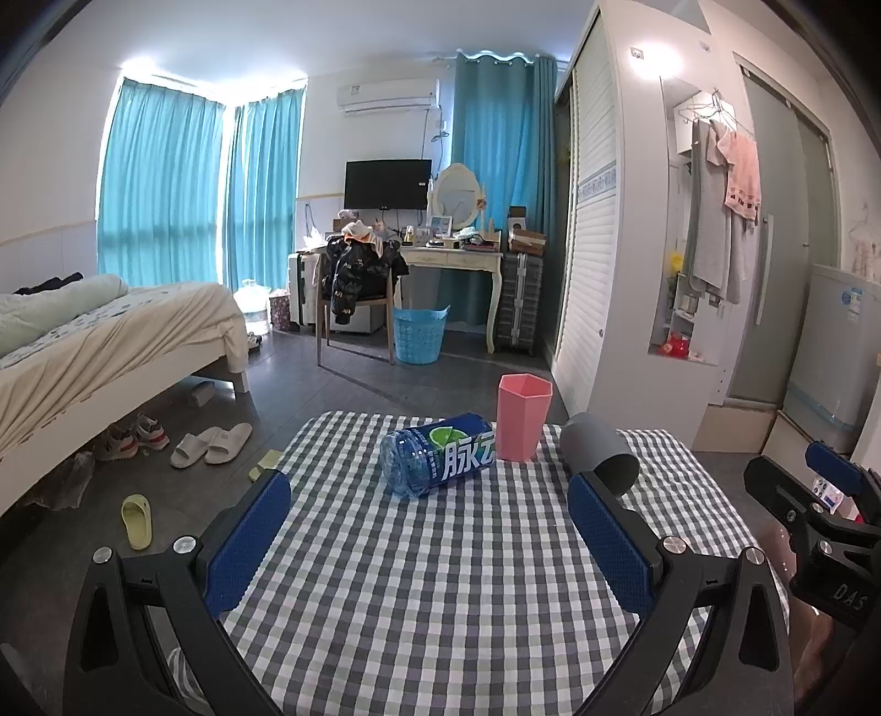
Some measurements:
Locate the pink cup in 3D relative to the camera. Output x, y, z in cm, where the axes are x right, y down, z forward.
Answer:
(10.5, 3.8, 37.0)
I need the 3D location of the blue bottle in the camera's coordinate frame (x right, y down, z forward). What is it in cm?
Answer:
(-1.0, 7.6, 31.3)
